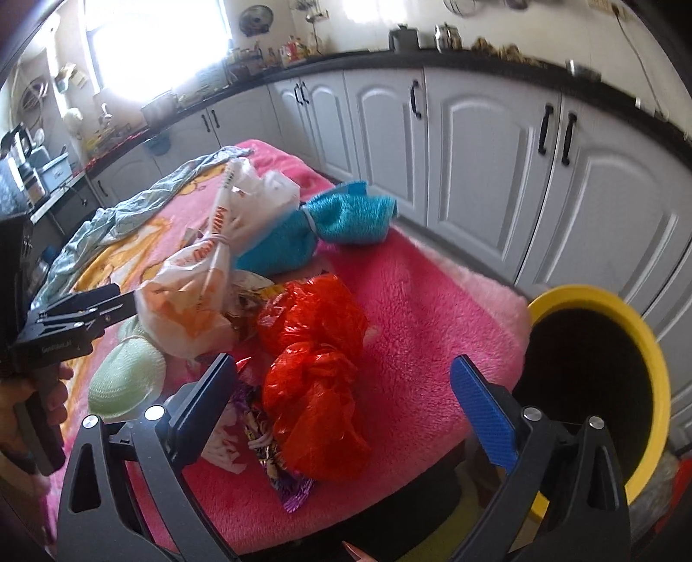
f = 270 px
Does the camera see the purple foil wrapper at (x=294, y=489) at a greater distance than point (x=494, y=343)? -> No.
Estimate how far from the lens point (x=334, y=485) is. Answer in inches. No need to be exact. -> 5 inches.
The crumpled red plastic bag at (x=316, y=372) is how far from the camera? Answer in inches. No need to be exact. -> 5 inches.
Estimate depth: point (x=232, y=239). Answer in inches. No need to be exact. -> 7 inches.
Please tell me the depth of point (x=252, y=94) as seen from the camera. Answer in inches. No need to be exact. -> 51 inches.
